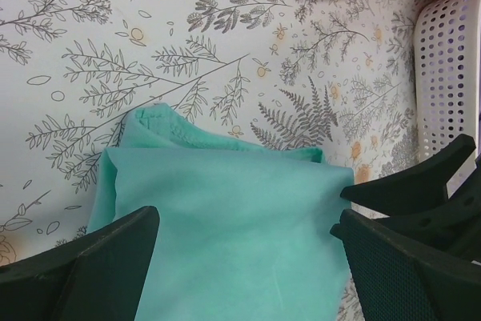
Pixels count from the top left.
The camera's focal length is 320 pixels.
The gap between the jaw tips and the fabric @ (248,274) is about one hundred twelve millimetres.
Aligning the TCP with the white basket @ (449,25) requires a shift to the right.
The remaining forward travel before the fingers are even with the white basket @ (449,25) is three hundred eighteen millimetres.
